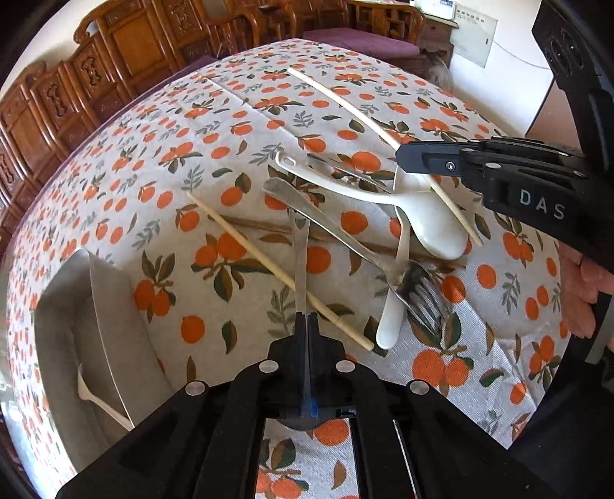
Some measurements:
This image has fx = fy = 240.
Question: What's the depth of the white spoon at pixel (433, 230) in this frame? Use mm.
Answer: 150 millimetres

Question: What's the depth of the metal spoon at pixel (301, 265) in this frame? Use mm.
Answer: 163 millimetres

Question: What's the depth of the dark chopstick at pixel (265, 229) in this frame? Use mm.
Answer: 177 millimetres

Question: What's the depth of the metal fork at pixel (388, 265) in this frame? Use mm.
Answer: 157 millimetres

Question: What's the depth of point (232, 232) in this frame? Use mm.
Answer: 179 millimetres

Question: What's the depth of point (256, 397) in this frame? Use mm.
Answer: 65 millimetres

